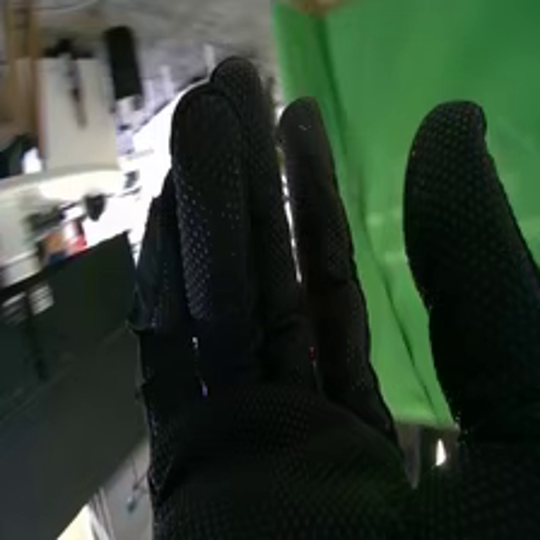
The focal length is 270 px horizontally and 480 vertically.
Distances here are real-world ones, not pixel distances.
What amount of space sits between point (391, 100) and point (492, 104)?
14.22 inches

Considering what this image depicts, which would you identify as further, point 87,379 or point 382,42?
point 382,42

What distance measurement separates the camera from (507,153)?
3.383 ft

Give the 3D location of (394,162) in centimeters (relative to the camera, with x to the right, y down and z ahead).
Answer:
(55.0, -26.8, 122.9)

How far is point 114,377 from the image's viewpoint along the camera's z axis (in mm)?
770

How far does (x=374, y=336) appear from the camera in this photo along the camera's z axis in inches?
56.01

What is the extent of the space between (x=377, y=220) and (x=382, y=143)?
8.06 inches

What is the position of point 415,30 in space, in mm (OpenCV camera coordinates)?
(581, -543, 1096)

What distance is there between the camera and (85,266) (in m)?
0.72

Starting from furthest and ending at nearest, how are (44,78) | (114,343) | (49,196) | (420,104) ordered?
1. (44,78)
2. (420,104)
3. (114,343)
4. (49,196)

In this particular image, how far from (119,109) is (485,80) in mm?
2068

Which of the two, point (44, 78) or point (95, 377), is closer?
point (95, 377)

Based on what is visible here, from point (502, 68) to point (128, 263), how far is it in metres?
1.36

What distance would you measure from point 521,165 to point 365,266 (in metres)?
0.63

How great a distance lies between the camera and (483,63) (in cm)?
101.9

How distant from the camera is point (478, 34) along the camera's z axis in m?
1.01

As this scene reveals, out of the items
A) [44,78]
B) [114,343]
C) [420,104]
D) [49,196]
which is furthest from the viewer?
[44,78]

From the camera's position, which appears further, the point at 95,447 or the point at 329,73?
the point at 329,73

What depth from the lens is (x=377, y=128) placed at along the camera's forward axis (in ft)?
4.05

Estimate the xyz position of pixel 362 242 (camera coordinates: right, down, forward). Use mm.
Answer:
(452, -72, 1365)

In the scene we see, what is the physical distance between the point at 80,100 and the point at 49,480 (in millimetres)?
1608

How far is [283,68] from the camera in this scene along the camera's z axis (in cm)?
133.6

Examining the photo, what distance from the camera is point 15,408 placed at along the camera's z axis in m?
0.58
